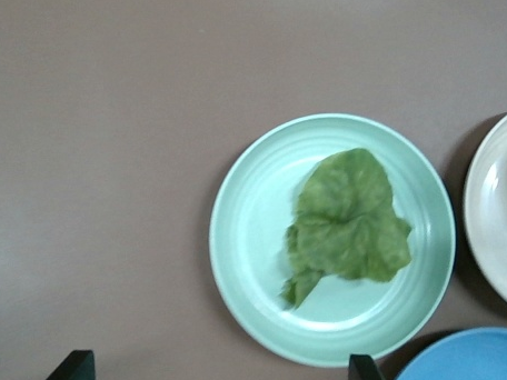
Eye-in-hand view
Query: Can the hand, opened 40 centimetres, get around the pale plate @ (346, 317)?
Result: Yes
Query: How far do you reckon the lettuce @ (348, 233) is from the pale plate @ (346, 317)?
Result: Roughly 7.1 centimetres
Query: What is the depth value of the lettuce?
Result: Roughly 34.0 centimetres
